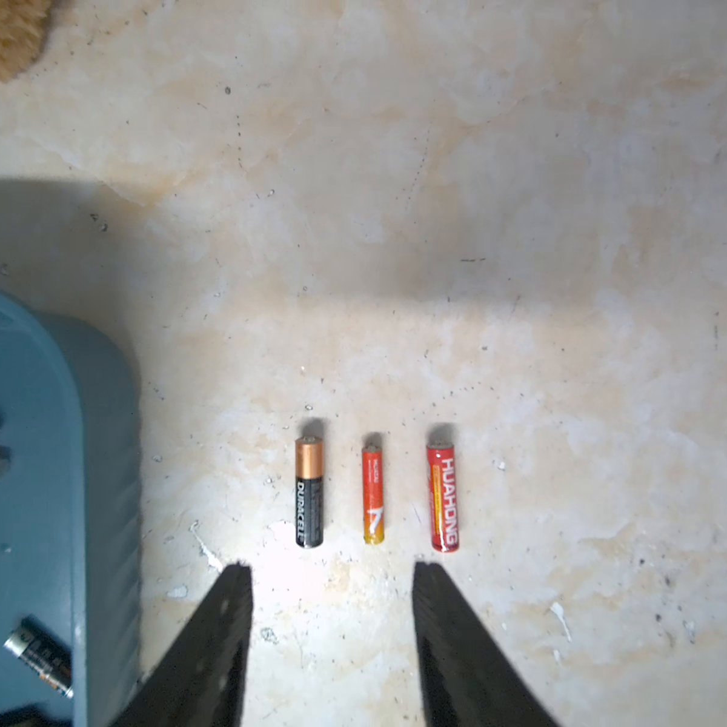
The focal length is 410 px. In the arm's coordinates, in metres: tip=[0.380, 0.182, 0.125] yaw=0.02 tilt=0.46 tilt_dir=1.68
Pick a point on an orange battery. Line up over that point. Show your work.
Orange battery: pixel (372, 455)
Where the gripper would land: (331, 464)
Error right in the image ≈ 0.019 m
Error up in the image ≈ 0.006 m
Image right, in the arm's axes = (cos(yaw), sin(yaw)) = (cos(0.02), sin(0.02)) = (1.000, 0.020)
Image up, in the arm's axes = (-sin(yaw), cos(yaw)) = (-0.020, 1.000)
Move = error right × image right + error up × image up = 0.019 × (1.000, 0.020) + 0.006 × (-0.020, 1.000) = (0.019, 0.006) m
New position = tip + move = (0.380, 0.182) + (0.019, 0.006) = (0.399, 0.188) m
Length of the move = √(0.019² + 0.006²) = 0.01992 m
Lined up already (within 0.02 m)? 0.01992 < 0.02, so yes
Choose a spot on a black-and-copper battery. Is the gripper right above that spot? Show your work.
Black-and-copper battery: pixel (308, 445)
Where the gripper would land: (331, 464)
Error right in the image ≈ -0.012 m
Error up in the image ≈ 0.011 m
Image right, in the arm's axes = (cos(yaw), sin(yaw)) = (cos(0.02), sin(0.02)) = (1.000, 0.020)
Image up, in the arm's axes = (-sin(yaw), cos(yaw)) = (-0.020, 1.000)
Move = error right × image right + error up × image up = -0.012 × (1.000, 0.020) + 0.011 × (-0.020, 1.000) = (-0.012, 0.011) m
New position = tip + move = (0.380, 0.182) + (-0.012, 0.011) = (0.368, 0.193) m
Length of the move = √((-0.012)² + 0.011²) = 0.016 m
Lined up (within 0.02 m)? 0.016 < 0.02, so yes
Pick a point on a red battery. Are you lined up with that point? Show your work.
Red battery: pixel (441, 452)
Where the gripper would land: (331, 464)
Error right in the image ≈ 0.051 m
Error up in the image ≈ 0.009 m
Image right, in the arm's axes = (cos(yaw), sin(yaw)) = (cos(0.02), sin(0.02)) = (1.000, 0.020)
Image up, in the arm's axes = (-sin(yaw), cos(yaw)) = (-0.020, 1.000)
Move = error right × image right + error up × image up = 0.051 × (1.000, 0.020) + 0.009 × (-0.020, 1.000) = (0.051, 0.010) m
New position = tip + move = (0.380, 0.182) + (0.051, 0.010) = (0.431, 0.192) m
Length of the move = √(0.051² + 0.010²) = 0.052 m
Lined up (within 0.02 m)? 0.052 ≥ 0.02, so no
